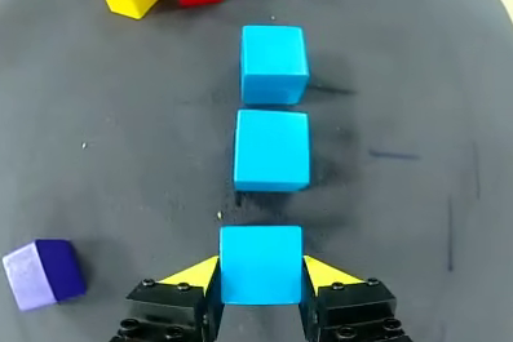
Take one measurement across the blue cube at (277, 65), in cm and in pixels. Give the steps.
True size ≈ 3.0 cm
Edge pixels: (240, 65), (306, 65)
Size in the image = 306 − 240 = 66 px
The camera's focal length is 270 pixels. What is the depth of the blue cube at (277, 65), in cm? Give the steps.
Depth = focal length × true size / size in the image = 270 × 3.0 / 66 = 12.3 cm
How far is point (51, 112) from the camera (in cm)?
12.7
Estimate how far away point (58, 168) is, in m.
0.121
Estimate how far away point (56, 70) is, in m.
0.134
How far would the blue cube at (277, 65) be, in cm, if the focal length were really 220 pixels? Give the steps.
Depth = focal length × true size / size in the image = 220 × 3.0 / 66 = 10.0 cm
